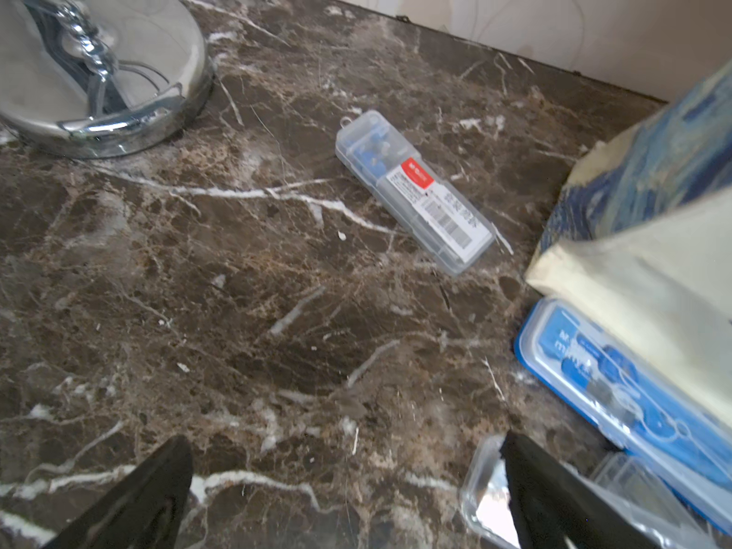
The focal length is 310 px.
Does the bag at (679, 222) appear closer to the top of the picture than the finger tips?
yes
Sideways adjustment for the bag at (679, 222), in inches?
right: 5.6
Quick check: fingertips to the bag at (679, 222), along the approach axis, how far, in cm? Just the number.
6.5
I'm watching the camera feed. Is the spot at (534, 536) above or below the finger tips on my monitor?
below
